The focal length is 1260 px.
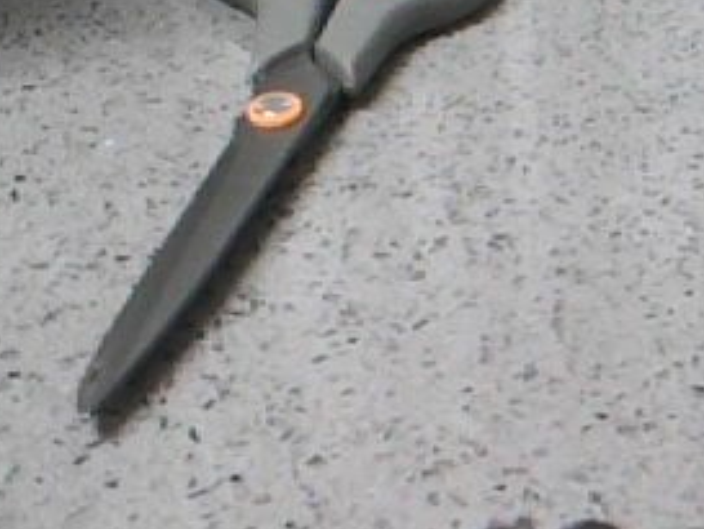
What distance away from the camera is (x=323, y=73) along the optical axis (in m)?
0.264

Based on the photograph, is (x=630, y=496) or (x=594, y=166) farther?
(x=594, y=166)

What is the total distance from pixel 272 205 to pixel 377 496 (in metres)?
0.078

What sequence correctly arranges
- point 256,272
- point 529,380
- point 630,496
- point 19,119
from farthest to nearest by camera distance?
point 19,119 > point 256,272 > point 529,380 > point 630,496

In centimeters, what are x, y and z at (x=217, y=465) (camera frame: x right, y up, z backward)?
(-1.9, -2.9, -18.9)

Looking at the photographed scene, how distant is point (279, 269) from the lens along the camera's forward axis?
0.742ft

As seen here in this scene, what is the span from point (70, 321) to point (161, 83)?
0.080m

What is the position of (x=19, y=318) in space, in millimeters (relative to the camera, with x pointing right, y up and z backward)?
(-55, -9, -223)

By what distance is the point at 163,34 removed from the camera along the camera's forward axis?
11.95 inches

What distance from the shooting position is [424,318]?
0.690 feet

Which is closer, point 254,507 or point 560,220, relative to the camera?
point 254,507

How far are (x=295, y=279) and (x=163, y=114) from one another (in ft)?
0.222

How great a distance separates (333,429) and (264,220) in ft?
0.190

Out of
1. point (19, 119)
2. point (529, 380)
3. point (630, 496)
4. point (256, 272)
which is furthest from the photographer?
point (19, 119)

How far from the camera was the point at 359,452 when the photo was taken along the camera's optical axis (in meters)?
0.187

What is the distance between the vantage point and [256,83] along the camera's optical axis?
26.4cm

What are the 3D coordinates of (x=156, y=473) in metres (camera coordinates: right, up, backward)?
(-0.028, -0.030, -0.190)

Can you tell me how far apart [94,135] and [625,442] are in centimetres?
13.7

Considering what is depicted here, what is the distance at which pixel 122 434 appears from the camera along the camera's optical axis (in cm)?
19.7

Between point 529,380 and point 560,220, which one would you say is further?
point 560,220

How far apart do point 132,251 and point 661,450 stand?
0.105 metres

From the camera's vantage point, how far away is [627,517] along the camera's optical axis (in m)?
0.171

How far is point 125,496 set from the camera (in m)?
0.187
